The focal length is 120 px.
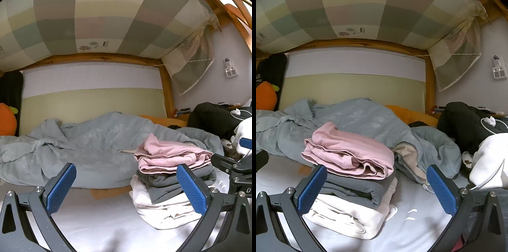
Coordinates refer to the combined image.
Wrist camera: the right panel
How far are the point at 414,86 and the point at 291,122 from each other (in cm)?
103.8

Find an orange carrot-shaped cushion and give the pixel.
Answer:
[259, 97]

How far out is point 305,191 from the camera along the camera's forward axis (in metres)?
0.060

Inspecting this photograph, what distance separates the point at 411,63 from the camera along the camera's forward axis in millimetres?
1037

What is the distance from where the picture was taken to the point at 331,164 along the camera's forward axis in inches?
6.84

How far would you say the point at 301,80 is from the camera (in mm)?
856

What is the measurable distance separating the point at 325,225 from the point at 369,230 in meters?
0.078

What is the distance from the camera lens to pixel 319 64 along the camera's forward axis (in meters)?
0.877

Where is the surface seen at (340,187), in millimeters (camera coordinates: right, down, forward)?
(-66, 98, 163)

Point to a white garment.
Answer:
(493, 158)

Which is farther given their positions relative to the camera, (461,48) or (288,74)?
(288,74)

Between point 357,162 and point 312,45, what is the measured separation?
1.200 meters

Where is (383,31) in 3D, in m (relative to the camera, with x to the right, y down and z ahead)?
(0.015, -0.717, 0.694)

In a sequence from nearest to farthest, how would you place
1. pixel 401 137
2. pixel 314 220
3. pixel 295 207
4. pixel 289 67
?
pixel 295 207, pixel 314 220, pixel 401 137, pixel 289 67

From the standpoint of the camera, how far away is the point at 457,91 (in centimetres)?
70.4

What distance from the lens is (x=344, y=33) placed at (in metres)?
0.712

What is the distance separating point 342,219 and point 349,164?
97mm

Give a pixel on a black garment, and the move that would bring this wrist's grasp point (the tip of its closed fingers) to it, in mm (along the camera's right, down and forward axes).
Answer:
[467, 123], offset (311, -53, 223)

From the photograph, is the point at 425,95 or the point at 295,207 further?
the point at 425,95

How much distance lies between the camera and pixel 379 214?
14.3cm
